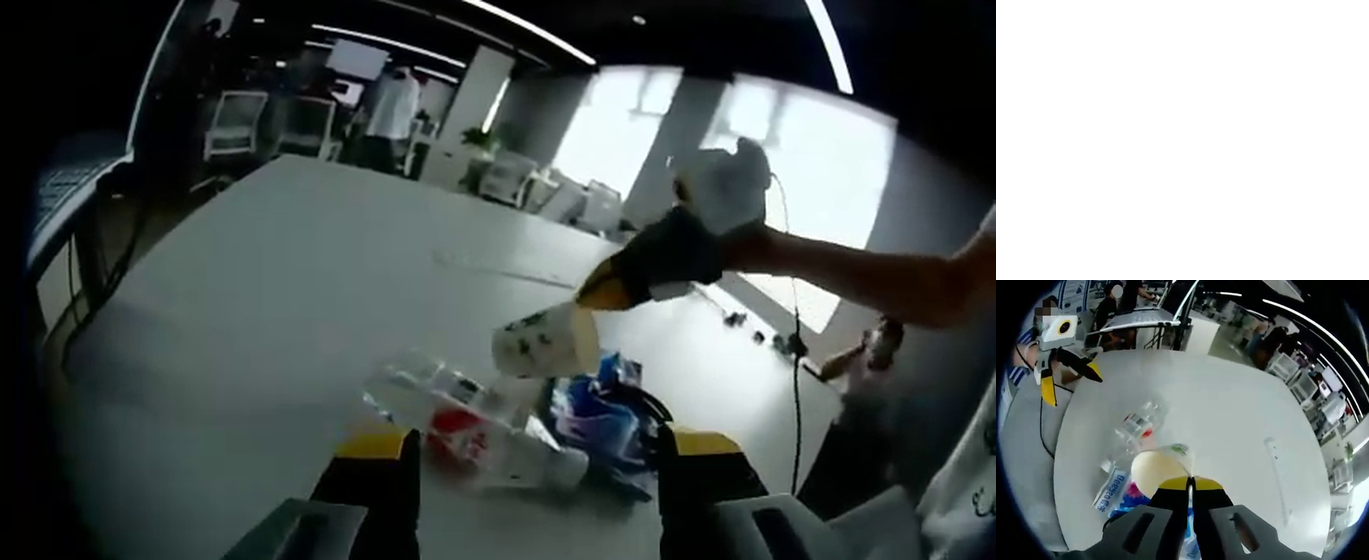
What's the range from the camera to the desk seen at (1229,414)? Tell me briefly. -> Depth: 0.338 m.
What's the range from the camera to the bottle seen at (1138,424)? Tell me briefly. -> Depth: 0.194 m.
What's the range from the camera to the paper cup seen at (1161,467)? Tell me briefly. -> Depth: 0.118 m.
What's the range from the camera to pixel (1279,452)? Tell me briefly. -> Depth: 0.314 m.
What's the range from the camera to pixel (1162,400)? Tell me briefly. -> Depth: 0.304 m.
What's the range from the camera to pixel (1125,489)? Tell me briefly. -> Depth: 0.150 m.
